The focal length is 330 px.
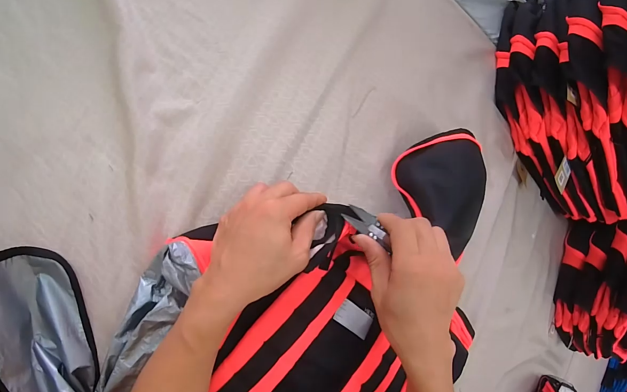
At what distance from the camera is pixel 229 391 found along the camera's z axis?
0.303m

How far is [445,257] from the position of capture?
0.964ft

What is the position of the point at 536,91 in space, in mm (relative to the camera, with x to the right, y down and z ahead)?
(462, -231, 540)

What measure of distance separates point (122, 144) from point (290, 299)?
26.2 centimetres

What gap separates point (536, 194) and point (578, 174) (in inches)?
5.28

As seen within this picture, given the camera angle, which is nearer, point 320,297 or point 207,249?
point 207,249

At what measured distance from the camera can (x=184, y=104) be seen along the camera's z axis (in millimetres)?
364

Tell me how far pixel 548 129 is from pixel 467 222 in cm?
31.9

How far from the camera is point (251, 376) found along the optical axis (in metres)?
0.313

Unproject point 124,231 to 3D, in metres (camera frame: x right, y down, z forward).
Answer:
(-0.212, 0.036, 0.322)

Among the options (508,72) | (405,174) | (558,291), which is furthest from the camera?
(558,291)

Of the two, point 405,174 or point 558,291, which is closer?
point 405,174

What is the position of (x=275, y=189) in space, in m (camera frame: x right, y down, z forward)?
(-0.039, -0.007, 0.338)

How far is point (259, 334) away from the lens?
1.069 feet

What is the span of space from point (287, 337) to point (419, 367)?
147 millimetres

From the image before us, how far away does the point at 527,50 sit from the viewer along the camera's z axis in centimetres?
54.8

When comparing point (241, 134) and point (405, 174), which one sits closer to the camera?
point (241, 134)

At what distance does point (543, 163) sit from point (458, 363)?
1.552ft

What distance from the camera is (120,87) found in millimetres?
320

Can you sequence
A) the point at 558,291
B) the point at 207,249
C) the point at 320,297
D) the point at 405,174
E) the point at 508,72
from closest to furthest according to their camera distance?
the point at 207,249
the point at 320,297
the point at 405,174
the point at 508,72
the point at 558,291

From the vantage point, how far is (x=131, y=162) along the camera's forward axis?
32.5 centimetres

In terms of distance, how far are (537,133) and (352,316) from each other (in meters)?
0.535

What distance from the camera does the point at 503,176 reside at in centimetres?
59.0
